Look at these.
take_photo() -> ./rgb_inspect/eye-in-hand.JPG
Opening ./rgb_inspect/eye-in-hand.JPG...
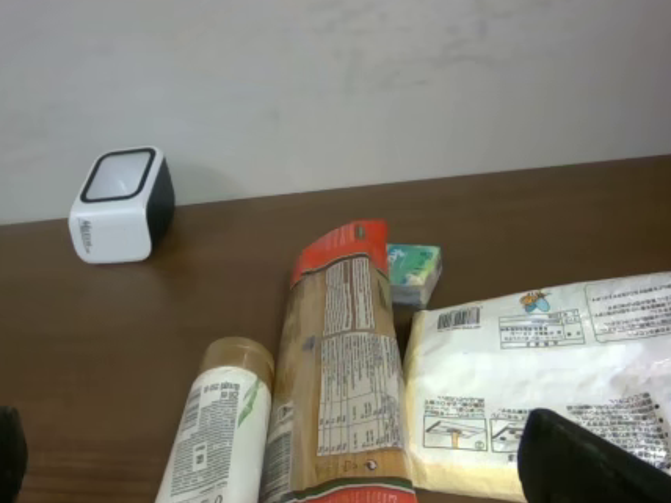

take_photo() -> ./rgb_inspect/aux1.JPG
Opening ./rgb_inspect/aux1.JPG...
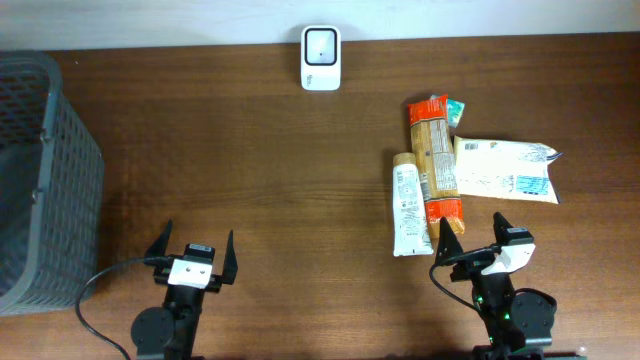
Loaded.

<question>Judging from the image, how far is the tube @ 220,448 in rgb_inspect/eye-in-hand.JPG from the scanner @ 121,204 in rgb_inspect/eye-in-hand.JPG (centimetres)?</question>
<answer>Approximately 33.8 centimeters.</answer>
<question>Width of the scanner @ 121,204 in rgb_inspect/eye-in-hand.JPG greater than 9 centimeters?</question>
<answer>Yes.</answer>
